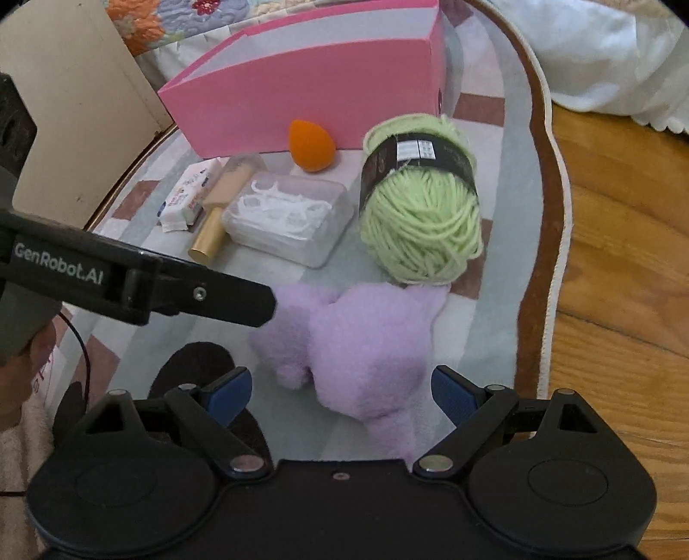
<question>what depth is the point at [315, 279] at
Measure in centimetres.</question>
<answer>Approx. 21.9 centimetres.</answer>
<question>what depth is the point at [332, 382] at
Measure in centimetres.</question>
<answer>Approx. 14.5 centimetres.</answer>
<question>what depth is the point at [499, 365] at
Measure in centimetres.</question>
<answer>Approx. 16.2 centimetres.</answer>
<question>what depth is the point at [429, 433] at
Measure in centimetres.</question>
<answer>Approx. 15.1 centimetres.</answer>
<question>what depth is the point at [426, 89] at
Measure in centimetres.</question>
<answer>Approx. 19.3 centimetres.</answer>
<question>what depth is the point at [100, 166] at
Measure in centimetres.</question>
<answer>Approx. 36.3 centimetres.</answer>
